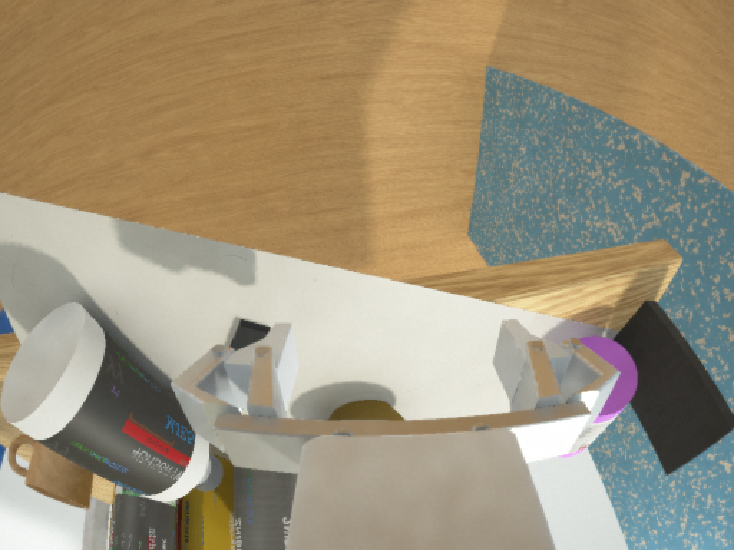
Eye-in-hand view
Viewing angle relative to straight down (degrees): 42 deg
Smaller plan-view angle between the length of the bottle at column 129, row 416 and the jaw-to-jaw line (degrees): 79 deg
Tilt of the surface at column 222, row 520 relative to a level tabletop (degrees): 90 deg
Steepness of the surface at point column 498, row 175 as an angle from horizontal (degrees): 90 deg
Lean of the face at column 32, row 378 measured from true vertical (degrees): 0 deg
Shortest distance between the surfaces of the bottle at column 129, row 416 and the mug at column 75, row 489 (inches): 6in
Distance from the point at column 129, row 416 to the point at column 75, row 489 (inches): 10in
